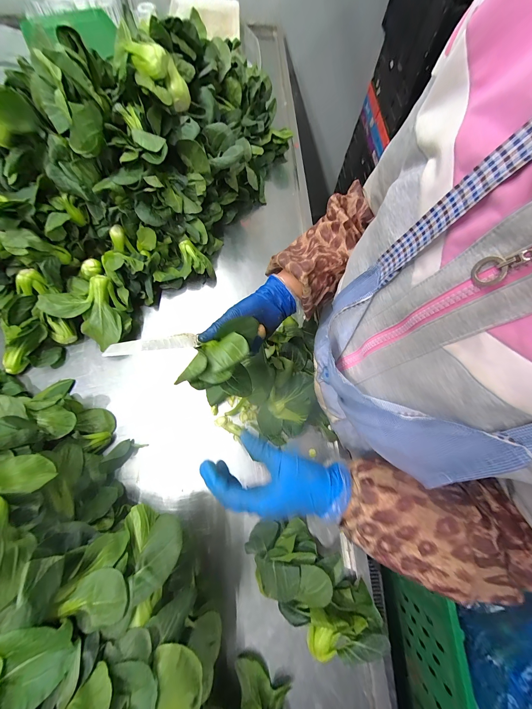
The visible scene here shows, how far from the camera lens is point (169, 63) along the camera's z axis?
0.43m

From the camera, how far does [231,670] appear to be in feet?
1.03

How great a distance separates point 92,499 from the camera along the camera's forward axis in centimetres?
35.8

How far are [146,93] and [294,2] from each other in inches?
37.07

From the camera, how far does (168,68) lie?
425 millimetres

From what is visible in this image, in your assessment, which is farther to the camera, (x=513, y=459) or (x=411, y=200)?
(x=411, y=200)

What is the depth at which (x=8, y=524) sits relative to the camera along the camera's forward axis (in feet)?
0.80

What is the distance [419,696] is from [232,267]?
86.5cm

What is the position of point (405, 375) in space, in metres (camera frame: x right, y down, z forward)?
(0.110, 0.016, 0.198)

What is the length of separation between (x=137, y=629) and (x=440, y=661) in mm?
468

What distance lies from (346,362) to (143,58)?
23.26 inches

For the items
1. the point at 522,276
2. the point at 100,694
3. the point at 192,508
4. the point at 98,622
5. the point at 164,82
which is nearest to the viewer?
the point at 522,276

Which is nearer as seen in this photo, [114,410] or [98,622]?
[98,622]

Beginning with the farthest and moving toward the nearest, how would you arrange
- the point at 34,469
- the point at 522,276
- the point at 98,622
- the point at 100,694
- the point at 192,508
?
1. the point at 192,508
2. the point at 34,469
3. the point at 98,622
4. the point at 100,694
5. the point at 522,276

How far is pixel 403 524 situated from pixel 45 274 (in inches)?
24.48

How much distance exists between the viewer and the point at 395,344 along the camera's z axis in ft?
0.68

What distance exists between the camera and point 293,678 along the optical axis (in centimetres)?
32.1

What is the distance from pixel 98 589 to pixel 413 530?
283 mm

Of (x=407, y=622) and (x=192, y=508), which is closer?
(x=192, y=508)

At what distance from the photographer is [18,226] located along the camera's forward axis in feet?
1.33

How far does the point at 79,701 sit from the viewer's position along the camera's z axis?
0.18m

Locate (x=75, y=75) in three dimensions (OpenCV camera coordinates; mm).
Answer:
(-285, -417, 374)

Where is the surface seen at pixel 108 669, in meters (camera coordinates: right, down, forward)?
(-0.125, 0.250, 0.198)
